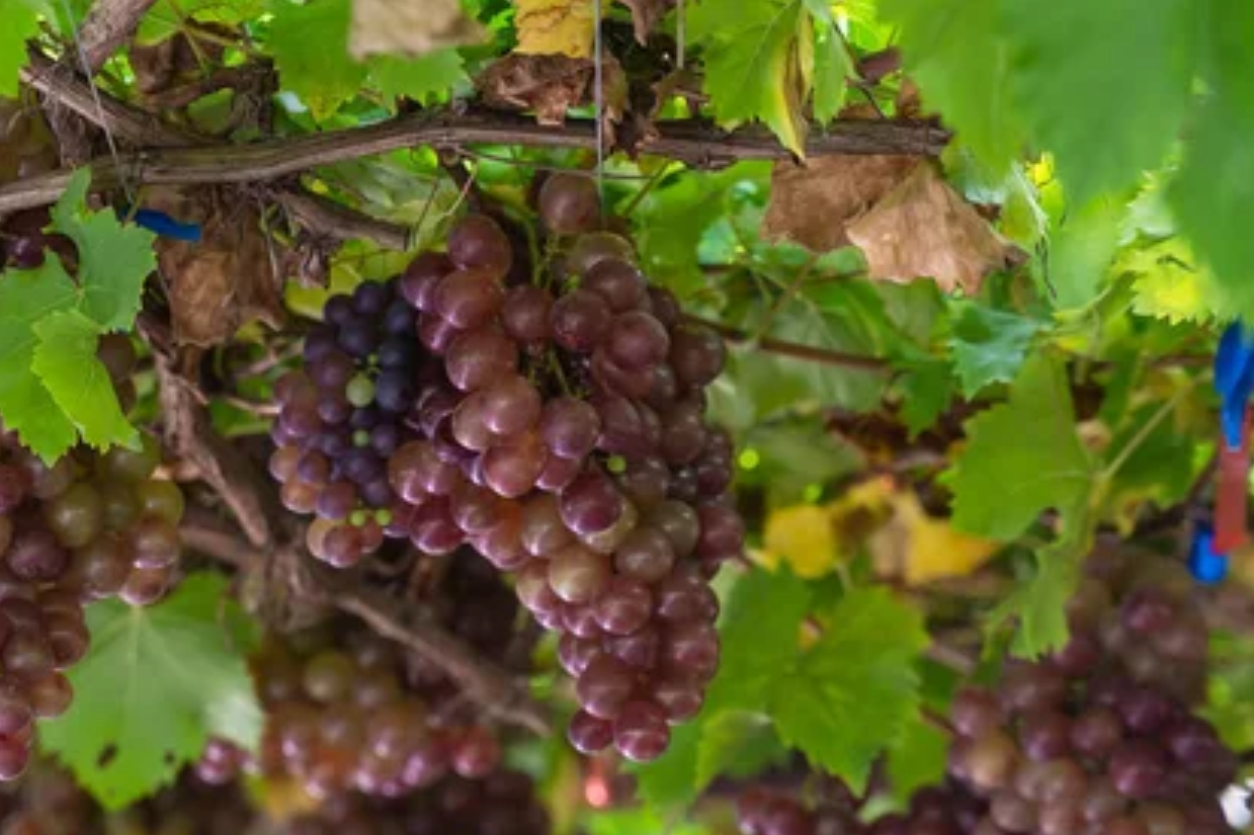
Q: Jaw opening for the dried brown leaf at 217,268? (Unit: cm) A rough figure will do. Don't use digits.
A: four centimetres
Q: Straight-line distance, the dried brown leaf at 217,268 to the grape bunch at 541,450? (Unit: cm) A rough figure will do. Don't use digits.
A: fifteen centimetres
